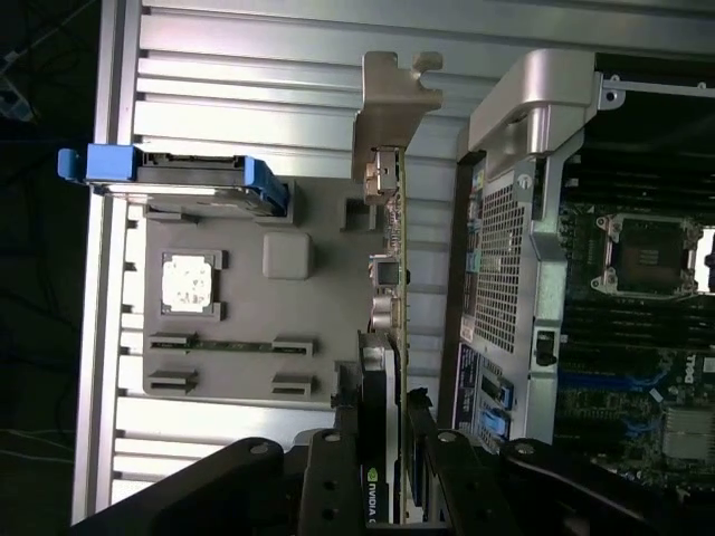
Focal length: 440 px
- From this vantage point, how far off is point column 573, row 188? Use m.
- 0.386 m
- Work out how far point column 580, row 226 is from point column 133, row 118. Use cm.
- 42.3 cm
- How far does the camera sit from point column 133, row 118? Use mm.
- 411 mm
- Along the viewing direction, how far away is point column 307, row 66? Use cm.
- 40.8 cm
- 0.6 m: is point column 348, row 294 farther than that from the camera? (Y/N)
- N
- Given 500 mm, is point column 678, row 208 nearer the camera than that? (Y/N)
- Y
